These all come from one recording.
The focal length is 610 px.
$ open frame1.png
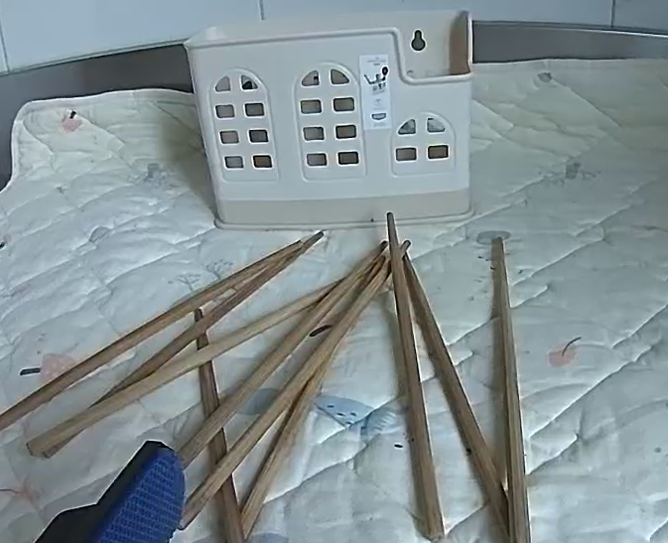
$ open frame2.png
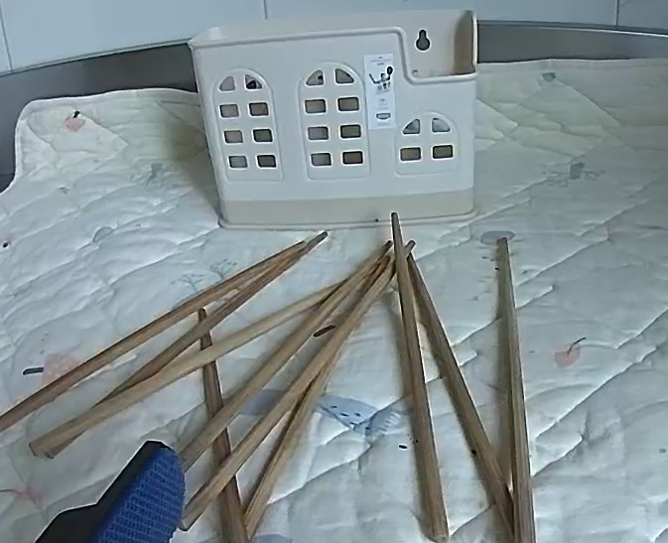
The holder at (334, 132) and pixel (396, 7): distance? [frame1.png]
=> 200 mm.
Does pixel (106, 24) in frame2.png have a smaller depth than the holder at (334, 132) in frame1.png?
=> No.
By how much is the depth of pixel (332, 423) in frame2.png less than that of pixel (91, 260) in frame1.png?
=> 158 mm.
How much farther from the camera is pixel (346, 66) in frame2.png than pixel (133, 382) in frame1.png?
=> 56 mm.
